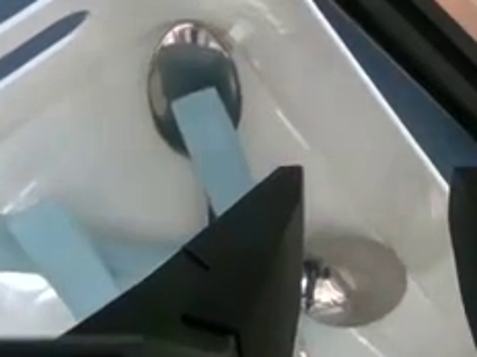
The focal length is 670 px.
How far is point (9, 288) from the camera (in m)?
0.202
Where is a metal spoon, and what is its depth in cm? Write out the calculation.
Position in the image: (354, 269)
Edges: (353, 236), (353, 325)
Size in the image = 325 - 236 = 89 px
Actual size ~ 2.9 cm
Distance from the camera = focal length * actual size / size in the image = 670 * 2.9 / 89 = 21.8 cm
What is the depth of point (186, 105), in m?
0.208
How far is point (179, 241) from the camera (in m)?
0.210
